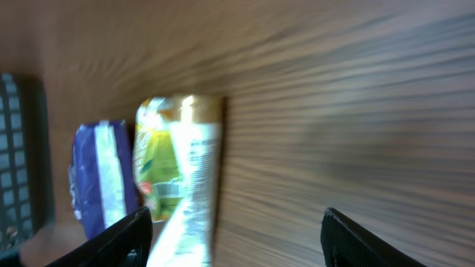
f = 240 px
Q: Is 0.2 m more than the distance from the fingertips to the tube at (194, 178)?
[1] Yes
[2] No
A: [1] Yes
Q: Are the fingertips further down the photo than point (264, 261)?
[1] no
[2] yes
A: [1] no
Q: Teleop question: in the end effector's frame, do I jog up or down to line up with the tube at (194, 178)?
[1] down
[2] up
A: [1] down
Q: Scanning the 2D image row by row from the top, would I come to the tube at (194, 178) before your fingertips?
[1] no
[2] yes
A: [2] yes
